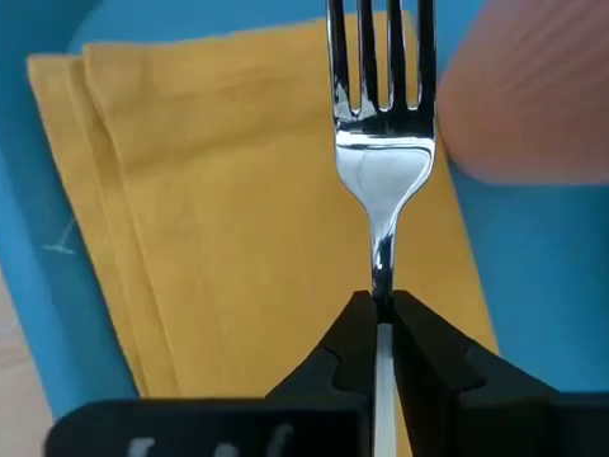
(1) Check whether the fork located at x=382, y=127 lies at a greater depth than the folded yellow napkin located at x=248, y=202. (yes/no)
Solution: No
